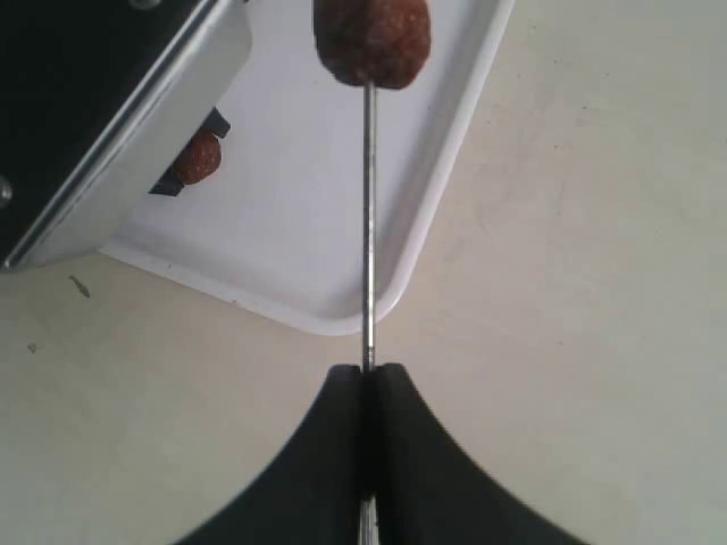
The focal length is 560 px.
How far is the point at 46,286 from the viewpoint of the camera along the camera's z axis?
24.7 centimetres

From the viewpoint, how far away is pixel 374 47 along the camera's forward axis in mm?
99

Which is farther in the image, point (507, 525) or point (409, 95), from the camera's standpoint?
point (409, 95)

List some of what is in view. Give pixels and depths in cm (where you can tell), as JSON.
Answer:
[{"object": "skewer", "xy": [368, 227]}, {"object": "tray", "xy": [407, 193], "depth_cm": 23.5}, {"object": "skewered date", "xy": [373, 41], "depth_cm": 9.9}]

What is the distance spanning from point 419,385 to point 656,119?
14.5 cm

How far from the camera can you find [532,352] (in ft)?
0.706

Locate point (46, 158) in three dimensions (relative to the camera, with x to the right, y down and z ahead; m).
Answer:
(-0.062, -0.018, 0.110)

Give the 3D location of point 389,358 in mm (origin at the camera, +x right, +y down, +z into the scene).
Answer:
(11, 42, 221)

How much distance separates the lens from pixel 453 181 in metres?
0.236

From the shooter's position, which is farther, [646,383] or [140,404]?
[140,404]

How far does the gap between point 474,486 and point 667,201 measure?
0.624 ft

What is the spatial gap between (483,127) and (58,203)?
0.176 m

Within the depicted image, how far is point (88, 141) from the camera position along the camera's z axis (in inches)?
4.32

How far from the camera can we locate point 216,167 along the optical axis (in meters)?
0.248

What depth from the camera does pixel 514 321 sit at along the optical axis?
0.718ft

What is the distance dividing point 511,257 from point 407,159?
0.060 metres

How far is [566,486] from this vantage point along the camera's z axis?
0.664ft
